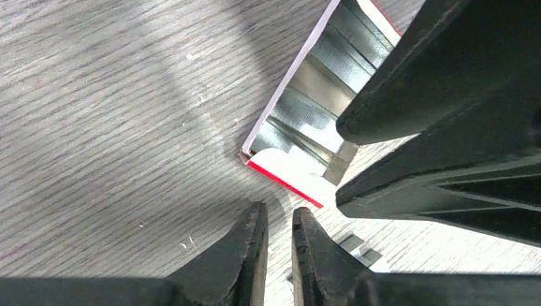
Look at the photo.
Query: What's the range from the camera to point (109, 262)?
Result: About 130 mm.
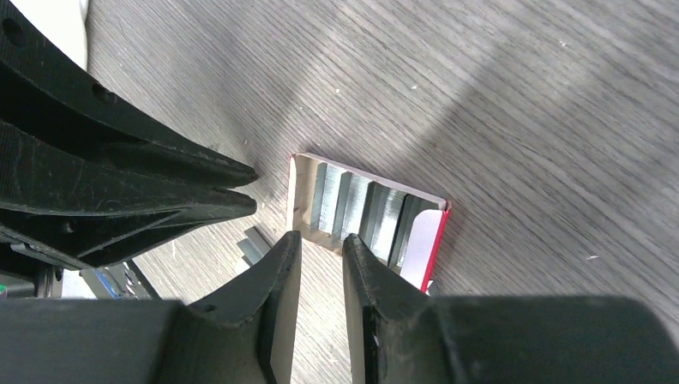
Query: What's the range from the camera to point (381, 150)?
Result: About 148 mm.
